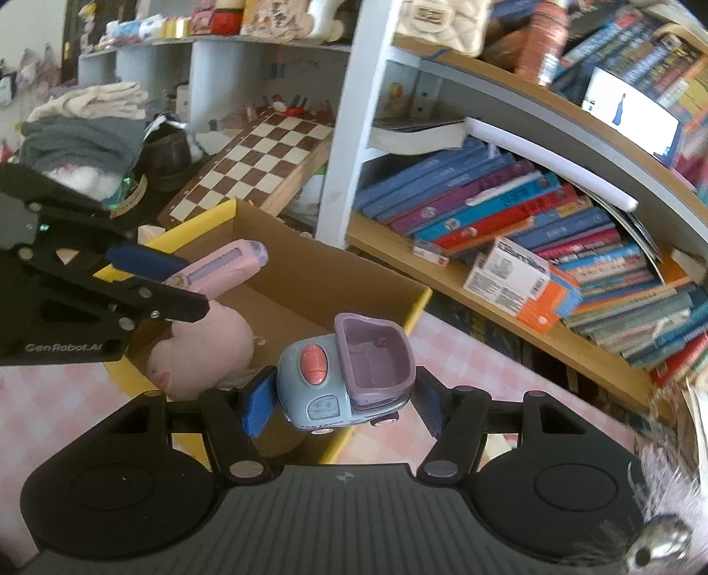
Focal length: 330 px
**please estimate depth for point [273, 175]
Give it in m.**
Roughly 0.43 m from the viewpoint.

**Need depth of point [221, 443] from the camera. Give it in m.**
Around 0.06 m.

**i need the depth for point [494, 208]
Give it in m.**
About 0.41 m.

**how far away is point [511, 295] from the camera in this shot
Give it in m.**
Estimated at 0.40 m.

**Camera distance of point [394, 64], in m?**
0.41 m or so.

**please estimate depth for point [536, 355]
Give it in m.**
The camera is 0.52 m from point [536, 355].

